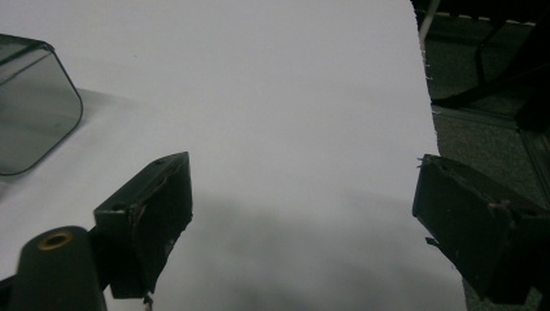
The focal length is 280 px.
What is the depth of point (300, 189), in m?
0.147
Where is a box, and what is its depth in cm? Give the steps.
Location: (31, 103)
Opposite edges: (41, 42), (41, 158)
Apparent span = 158 - 42 = 116 px
True span ~ 6.2 cm
Distance = focal length * true span / apparent span = 280 * 6.2 / 116 = 15.0 cm
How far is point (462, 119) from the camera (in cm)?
121.4
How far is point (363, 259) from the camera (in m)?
0.123
